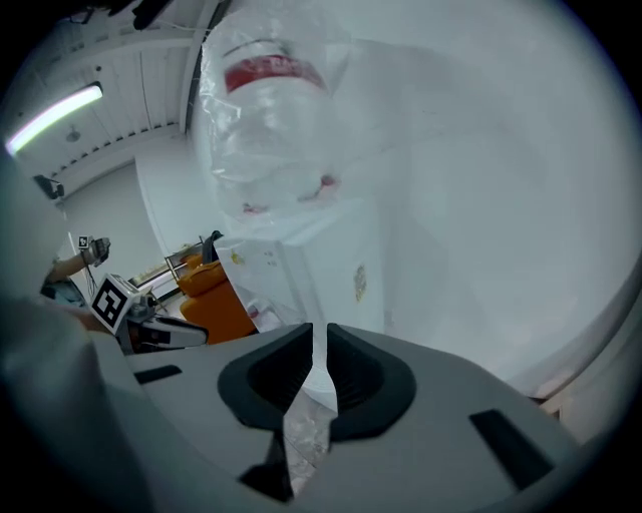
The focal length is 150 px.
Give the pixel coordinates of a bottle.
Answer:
[266, 111]

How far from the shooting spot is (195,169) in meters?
1.841

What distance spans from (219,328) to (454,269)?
110.4 cm

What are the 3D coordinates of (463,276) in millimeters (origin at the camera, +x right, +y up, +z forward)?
(341, -54, 287)

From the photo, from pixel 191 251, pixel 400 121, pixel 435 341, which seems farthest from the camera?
pixel 191 251

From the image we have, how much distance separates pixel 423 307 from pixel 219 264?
3.113ft

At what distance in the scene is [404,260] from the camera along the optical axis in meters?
0.381

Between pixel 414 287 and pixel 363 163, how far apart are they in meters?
0.365

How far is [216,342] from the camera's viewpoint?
715 millimetres

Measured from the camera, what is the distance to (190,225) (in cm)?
193.9

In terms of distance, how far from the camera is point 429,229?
31.1 centimetres

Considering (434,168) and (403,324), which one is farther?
(403,324)

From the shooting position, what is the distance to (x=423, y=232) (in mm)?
323

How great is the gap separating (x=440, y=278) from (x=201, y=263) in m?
2.358

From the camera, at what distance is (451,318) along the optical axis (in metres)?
0.337

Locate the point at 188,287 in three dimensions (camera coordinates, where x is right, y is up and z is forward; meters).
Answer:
(-0.682, -0.169, 0.609)

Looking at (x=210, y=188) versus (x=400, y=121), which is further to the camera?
(x=210, y=188)

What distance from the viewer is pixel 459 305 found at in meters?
0.312
